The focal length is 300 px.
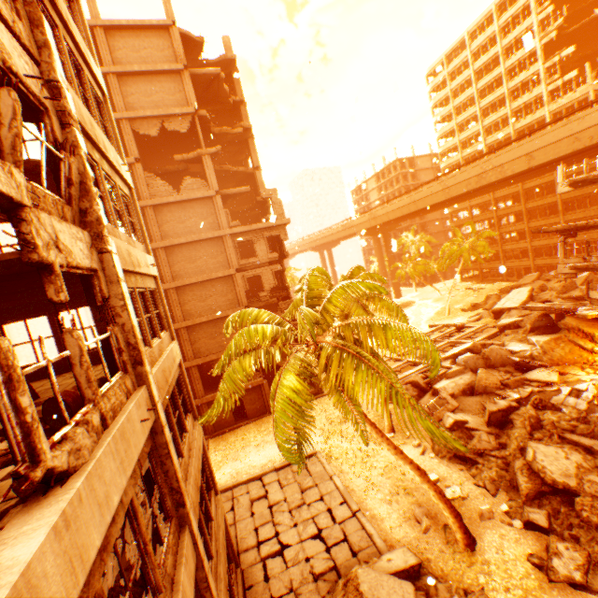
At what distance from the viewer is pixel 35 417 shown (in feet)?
8.69

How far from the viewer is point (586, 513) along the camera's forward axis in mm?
10195

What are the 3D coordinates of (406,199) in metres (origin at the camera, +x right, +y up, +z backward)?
(18.08, 16.67, -50.09)

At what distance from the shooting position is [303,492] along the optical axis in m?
14.9

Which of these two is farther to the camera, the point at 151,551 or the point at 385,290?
the point at 385,290

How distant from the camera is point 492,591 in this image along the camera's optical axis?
30.3 feet

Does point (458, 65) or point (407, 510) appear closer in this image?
point (407, 510)

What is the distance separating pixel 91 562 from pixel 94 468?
80 cm

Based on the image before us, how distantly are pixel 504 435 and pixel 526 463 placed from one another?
7.01 feet

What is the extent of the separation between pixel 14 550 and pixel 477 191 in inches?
2012

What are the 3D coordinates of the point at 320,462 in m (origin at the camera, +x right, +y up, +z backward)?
(1.23, -9.22, -16.81)

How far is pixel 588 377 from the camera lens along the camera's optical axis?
17.9 m

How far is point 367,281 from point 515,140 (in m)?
35.0

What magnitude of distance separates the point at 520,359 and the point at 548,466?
990 centimetres

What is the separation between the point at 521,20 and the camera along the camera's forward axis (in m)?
41.7

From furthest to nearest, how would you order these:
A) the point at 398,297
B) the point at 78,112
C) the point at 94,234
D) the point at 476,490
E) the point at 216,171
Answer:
the point at 398,297
the point at 216,171
the point at 476,490
the point at 78,112
the point at 94,234

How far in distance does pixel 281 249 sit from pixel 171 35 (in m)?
17.7

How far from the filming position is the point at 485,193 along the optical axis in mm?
48219

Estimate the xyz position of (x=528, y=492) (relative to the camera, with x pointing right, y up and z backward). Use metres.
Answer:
(8.94, -7.55, -11.65)

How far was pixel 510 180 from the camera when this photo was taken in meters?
38.8

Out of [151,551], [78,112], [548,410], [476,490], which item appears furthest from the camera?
[548,410]

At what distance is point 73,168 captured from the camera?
16.6 feet

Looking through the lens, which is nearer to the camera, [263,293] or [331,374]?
[331,374]
